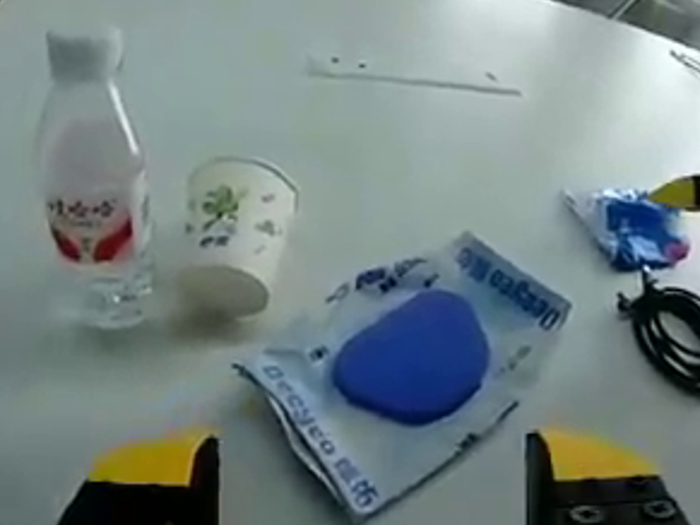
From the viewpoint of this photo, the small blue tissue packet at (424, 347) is 29.9 centimetres away.
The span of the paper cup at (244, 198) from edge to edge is 5.7 centimetres.
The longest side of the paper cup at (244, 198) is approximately 9.2 centimetres.
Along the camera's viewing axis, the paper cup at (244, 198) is 28.6 centimetres out.
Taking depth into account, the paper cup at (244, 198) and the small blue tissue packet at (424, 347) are 13.9 centimetres apart.
